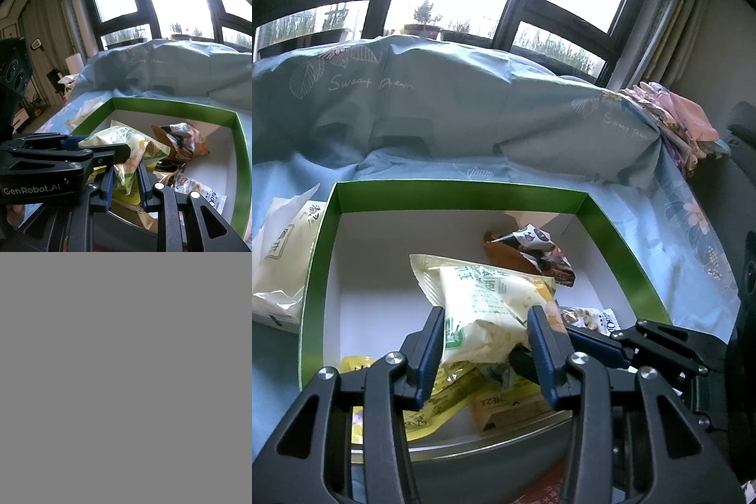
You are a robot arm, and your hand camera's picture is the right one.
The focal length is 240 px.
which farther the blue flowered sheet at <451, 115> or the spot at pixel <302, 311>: the blue flowered sheet at <451, 115>
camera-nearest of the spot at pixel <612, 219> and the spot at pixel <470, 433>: the spot at pixel <470, 433>
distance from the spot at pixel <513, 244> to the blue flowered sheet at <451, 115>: 30 cm
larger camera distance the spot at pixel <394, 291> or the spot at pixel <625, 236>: the spot at pixel <625, 236>
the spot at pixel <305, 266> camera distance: 13 cm
